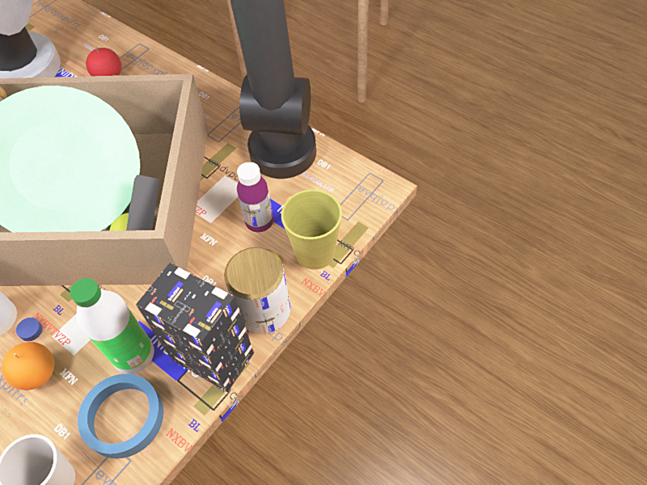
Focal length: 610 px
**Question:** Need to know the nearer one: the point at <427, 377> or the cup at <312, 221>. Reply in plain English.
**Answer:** From the camera's viewpoint, the closer of the point at <427, 377> and the cup at <312, 221> is the cup at <312, 221>.

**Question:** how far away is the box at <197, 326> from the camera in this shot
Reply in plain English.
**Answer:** The camera sees the box at <197, 326> at a depth of 659 mm.

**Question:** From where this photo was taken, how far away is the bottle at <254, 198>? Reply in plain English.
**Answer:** The distance from the camera to the bottle at <254, 198> is 850 mm.

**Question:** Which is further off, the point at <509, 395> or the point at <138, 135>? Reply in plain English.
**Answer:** Of the pair the point at <509, 395> and the point at <138, 135>, the one farther out is the point at <509, 395>.

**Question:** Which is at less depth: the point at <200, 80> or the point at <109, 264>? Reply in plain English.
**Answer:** For the point at <200, 80> versus the point at <109, 264>, closer to the camera is the point at <109, 264>.

